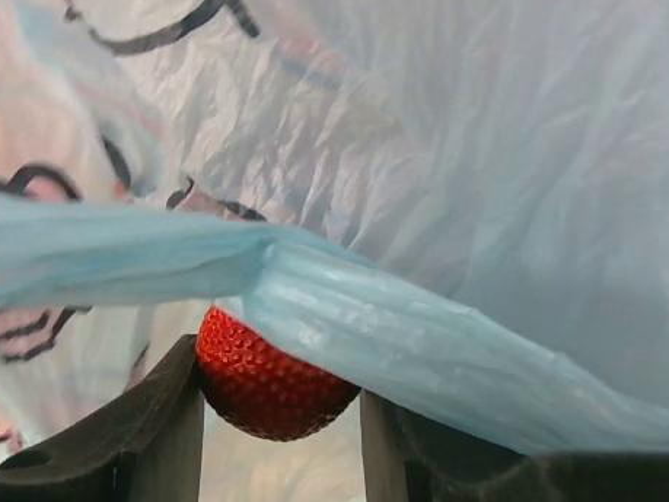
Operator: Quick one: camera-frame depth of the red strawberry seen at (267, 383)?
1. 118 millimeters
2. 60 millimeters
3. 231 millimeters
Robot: 1
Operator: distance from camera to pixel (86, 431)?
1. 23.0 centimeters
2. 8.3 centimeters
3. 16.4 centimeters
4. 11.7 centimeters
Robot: 2
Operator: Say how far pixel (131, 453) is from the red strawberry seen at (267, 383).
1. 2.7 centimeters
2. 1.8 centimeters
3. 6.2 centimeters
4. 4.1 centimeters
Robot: 4
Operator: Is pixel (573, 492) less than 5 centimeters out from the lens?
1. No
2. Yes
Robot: 2
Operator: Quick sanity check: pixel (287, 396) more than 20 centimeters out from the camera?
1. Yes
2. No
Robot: 2
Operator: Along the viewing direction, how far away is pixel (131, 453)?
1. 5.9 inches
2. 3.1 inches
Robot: 2
